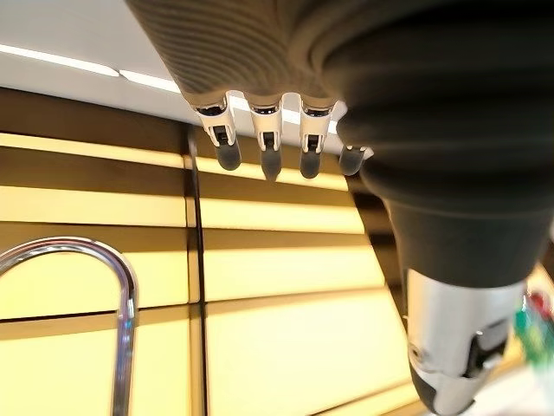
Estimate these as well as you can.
Q: Let me check the distance from pixel (428, 396) to pixel (168, 31). I need it in inches. A rough figure will do. Just the number.
A: 6
Q: Do you think pixel (225, 24) or pixel (232, 132) is closer to the camera?
A: pixel (225, 24)
Q: Pixel (428, 396) is how far from the camera? I need it in inches. A rough figure will do. Just the number.
A: 5
Q: How far back from the lens is pixel (426, 212)? I need it in inches. A rough figure will do. Just the number.
A: 3
